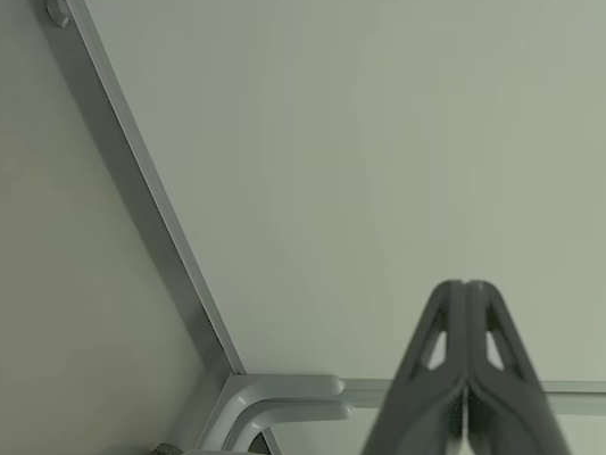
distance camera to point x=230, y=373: 100.6 cm
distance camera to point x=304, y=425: 92.1 cm
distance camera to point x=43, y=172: 67.5 cm
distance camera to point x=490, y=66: 52.9 cm
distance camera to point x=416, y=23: 53.3 cm
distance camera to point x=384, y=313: 74.7 cm
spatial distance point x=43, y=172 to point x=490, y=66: 48.4 cm
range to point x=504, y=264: 64.8 cm
